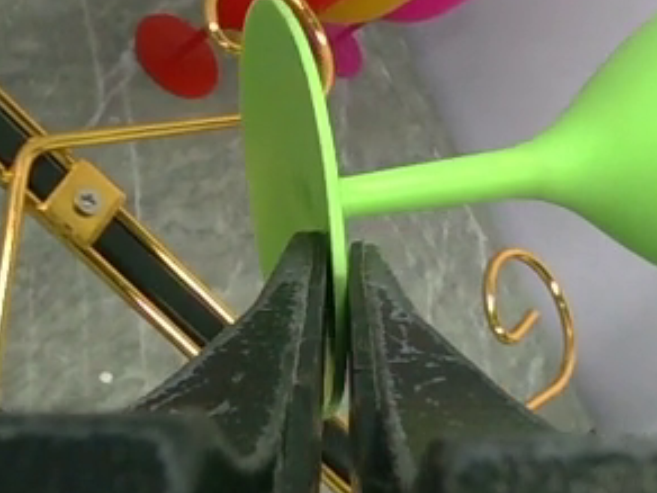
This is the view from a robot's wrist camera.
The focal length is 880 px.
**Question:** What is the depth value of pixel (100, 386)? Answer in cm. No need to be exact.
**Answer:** 53 centimeters

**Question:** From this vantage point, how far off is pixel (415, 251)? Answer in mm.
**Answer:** 790 millimeters

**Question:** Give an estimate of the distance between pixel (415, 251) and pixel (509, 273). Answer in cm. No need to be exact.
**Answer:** 14 centimeters

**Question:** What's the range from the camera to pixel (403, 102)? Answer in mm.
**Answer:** 872 millimeters

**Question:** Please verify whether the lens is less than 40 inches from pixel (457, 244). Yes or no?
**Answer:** yes

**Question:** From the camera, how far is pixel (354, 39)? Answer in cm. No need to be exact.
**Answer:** 85 centimeters

